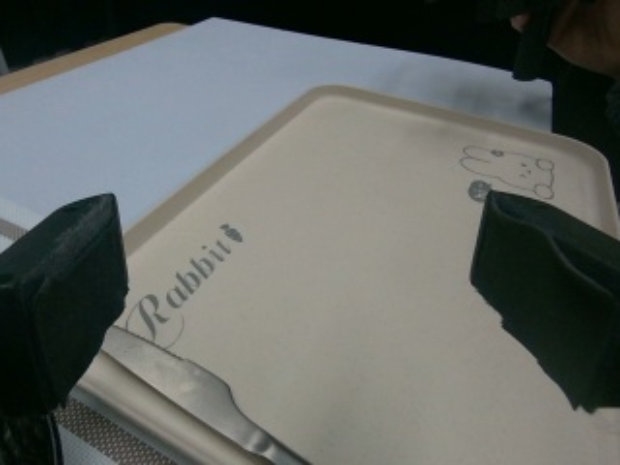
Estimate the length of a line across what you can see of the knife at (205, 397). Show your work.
Physical size ≈ 2.0 cm
Endpoints: (193, 416), (220, 378)
Apparent size = √((220 - 193)² + (416 - 378)²) = 47 px
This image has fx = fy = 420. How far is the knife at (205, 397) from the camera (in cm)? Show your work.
Depth = focal length × physical size / apparent size = 420 × 2.0 / 47 = 17.9 cm
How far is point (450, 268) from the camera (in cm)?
25.4
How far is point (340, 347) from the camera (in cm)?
20.8
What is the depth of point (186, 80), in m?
0.48
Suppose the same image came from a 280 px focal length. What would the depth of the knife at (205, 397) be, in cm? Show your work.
Depth = focal length × physical size / apparent size = 280 × 2.0 / 47 = 11.9 cm
